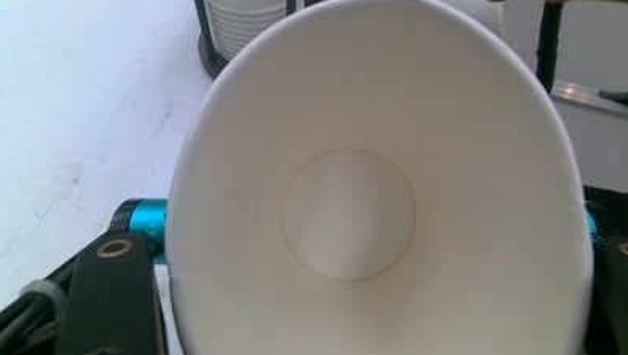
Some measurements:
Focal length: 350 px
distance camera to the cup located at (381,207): 12.0 cm
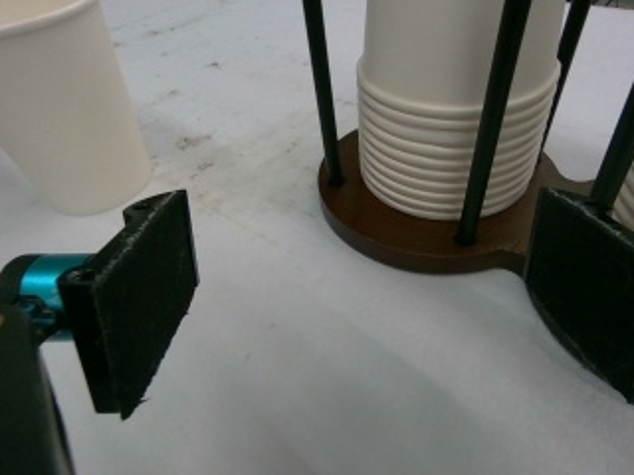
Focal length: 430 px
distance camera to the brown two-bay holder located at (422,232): 16.8 cm
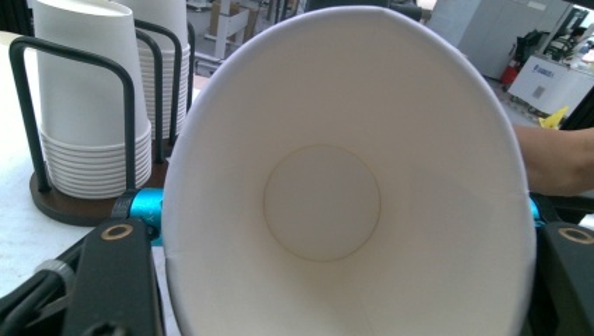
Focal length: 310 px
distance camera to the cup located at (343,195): 12.4 cm
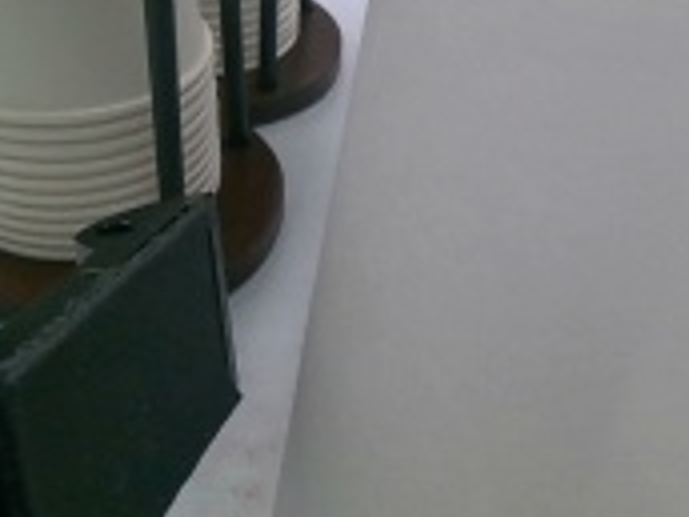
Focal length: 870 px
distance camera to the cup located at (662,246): 5.8 cm
